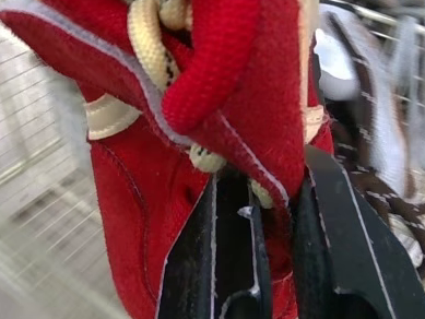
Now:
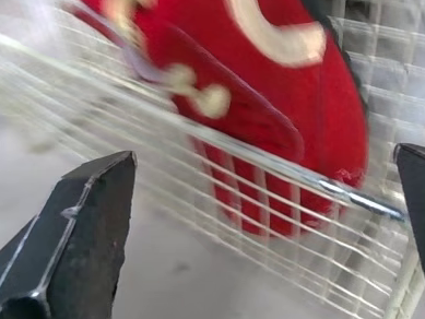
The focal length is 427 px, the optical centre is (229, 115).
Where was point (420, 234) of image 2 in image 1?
on the gripper
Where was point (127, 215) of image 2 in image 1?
on the gripper
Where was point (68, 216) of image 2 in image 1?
on the gripper
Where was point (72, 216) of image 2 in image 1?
on the gripper
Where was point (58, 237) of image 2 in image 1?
on the gripper
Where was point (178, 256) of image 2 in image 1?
out of view
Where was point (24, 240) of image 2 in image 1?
on the gripper
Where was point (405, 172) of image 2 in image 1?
on the gripper
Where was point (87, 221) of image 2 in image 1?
on the gripper
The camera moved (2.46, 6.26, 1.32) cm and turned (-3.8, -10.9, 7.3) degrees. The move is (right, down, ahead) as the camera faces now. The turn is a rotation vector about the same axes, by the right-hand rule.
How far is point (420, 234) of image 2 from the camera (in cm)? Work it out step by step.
In image 1: it moves with the camera, so can't triangulate
Estimated depth: about 9.0 cm
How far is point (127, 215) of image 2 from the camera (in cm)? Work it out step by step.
In image 1: it moves with the camera, so can't triangulate
Estimated depth: about 9.6 cm
